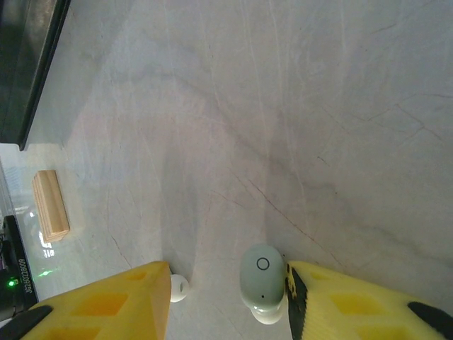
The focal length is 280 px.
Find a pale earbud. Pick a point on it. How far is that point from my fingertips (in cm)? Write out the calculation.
Where the fingertips would meet: at (227, 276), depth ≈ 9.3 cm
Pale earbud: at (262, 282), depth ≈ 9.4 cm
Ahead = object depth − fingertip depth = 9.4 − 9.3 = 0.1 cm
Right of the fingertips ≈ 1.2 cm
Down from the fingertips ≈ 0.3 cm
Total distance = √(ahead² + right² + down²) = √(0.1² + 1.2² + 0.3²) = 1.2 cm
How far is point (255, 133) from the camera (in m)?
0.103
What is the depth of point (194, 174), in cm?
12.7
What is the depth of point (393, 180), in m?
0.074
